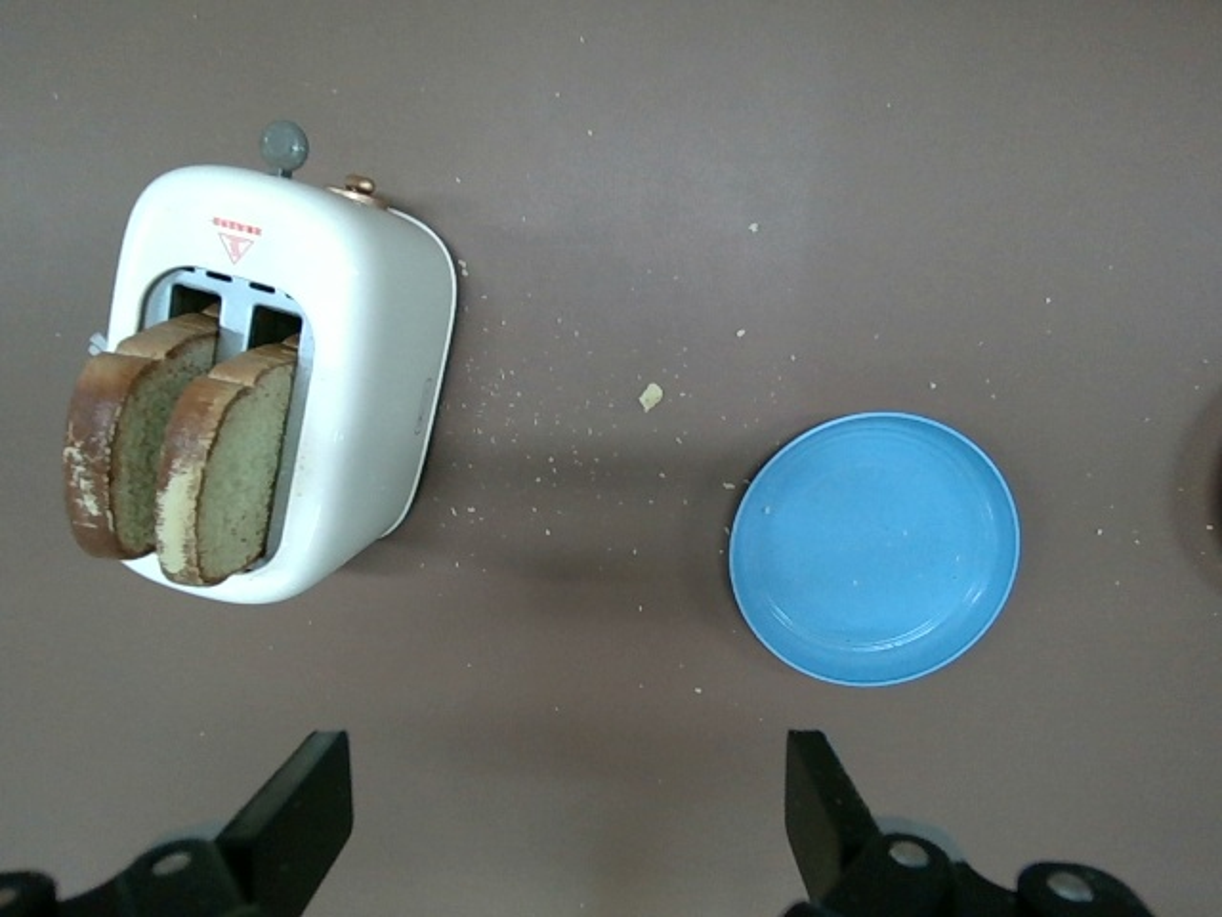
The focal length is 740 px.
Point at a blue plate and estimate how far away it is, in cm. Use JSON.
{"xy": [875, 530], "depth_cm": 52.1}
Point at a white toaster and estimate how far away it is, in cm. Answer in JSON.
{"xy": [325, 266], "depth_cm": 35.1}
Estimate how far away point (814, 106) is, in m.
0.472
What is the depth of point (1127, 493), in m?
0.513
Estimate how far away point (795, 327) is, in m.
0.501
